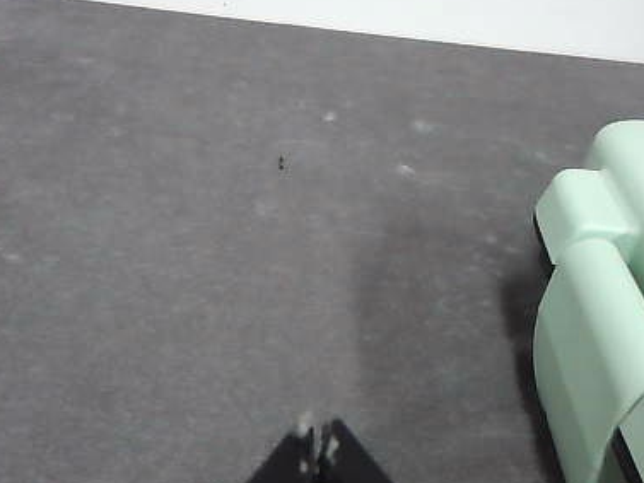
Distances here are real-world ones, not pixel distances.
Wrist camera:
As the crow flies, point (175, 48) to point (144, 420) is 0.396 metres.
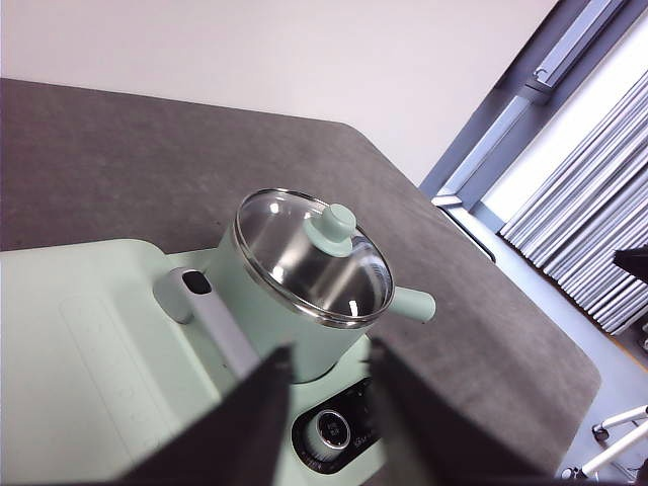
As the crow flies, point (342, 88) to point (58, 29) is 0.605 metres.
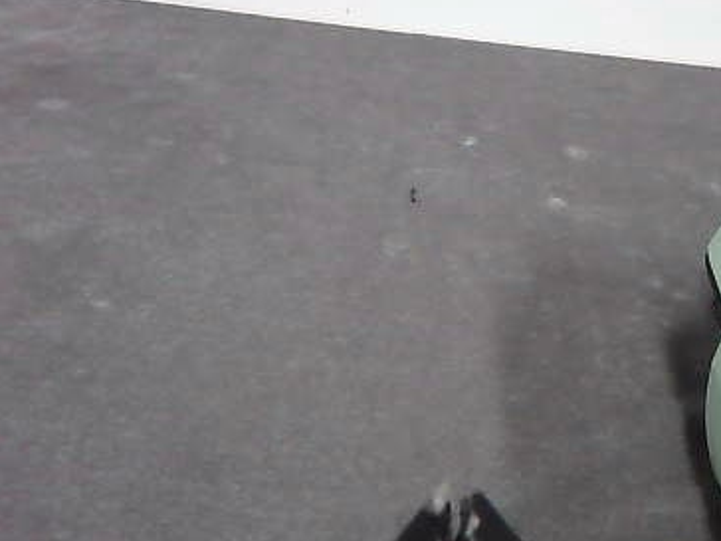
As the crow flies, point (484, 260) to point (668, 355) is 0.096 metres.
